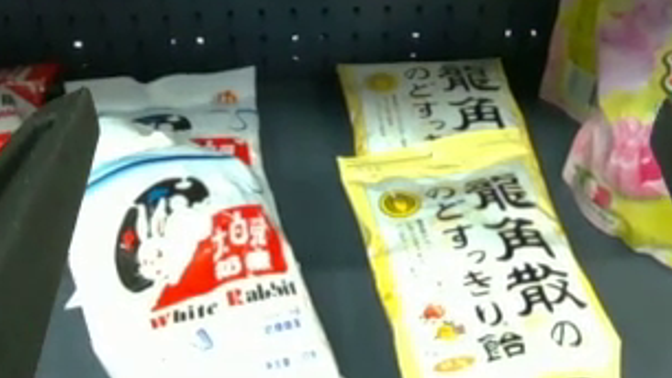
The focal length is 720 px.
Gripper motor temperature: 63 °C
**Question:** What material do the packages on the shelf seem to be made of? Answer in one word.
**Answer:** Plastic

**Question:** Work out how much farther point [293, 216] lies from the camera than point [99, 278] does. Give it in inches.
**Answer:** 2.6 inches

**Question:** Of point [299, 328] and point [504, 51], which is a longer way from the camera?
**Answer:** Point [504, 51]

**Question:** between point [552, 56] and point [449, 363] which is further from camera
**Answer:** Point [552, 56]

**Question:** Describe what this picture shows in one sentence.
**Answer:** Several bags of packaged sweets lie in rows on a dark shelf, with dark gripper parts visible at the edges of the view.

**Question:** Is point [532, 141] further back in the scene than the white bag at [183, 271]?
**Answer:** Yes

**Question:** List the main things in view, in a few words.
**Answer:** White Rabbit bags, yellow-and-white bags with Japanese text, pink-and-yellow packages, dark shelf, gripper fingers

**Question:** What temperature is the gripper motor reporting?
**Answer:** The gripper motor is reporting 63 °C.

